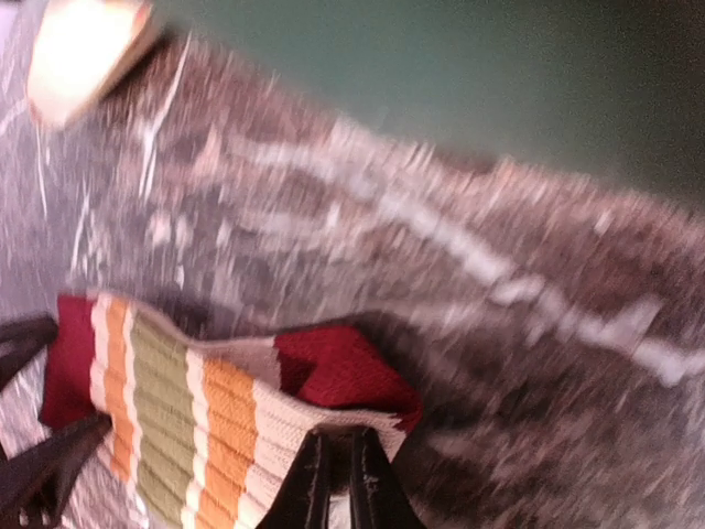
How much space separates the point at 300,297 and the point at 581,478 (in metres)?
0.09

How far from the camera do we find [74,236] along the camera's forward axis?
5.83 inches

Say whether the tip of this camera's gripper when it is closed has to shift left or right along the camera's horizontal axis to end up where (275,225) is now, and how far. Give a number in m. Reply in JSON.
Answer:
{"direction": "left", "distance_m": 0.018}

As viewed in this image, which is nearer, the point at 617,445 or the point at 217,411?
the point at 617,445

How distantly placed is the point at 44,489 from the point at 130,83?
0.18m

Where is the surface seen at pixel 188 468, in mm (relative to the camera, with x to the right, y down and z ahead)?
(-55, 74, 116)

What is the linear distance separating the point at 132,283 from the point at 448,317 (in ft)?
0.38

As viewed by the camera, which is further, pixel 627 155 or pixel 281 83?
pixel 281 83

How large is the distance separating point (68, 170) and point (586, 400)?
217 millimetres

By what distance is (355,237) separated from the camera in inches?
3.53

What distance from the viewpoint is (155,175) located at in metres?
0.12

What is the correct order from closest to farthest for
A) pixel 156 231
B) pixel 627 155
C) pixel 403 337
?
1. pixel 627 155
2. pixel 403 337
3. pixel 156 231

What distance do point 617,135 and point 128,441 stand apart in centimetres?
19.9

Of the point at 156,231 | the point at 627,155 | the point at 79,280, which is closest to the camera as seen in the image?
the point at 627,155

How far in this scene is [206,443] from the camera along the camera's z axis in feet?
0.36

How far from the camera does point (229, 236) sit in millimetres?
106

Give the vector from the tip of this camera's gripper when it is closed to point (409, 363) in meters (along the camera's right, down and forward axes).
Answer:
(0.015, -0.007, 0.007)

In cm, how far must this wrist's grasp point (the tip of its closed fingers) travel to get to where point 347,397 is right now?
0.4

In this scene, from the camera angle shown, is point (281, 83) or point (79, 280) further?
point (79, 280)

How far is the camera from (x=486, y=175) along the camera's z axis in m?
0.07

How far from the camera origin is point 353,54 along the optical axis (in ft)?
0.27

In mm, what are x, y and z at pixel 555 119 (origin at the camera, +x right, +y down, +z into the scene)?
(45, -31, 67)

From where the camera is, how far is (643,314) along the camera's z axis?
63 mm

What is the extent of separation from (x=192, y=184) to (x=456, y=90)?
8.1cm

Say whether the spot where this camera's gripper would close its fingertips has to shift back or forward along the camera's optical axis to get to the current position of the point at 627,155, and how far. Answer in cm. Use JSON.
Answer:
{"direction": "back", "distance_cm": 1.9}

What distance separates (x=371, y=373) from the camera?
84 millimetres

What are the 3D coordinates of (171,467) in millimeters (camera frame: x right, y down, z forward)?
(-66, 78, 122)
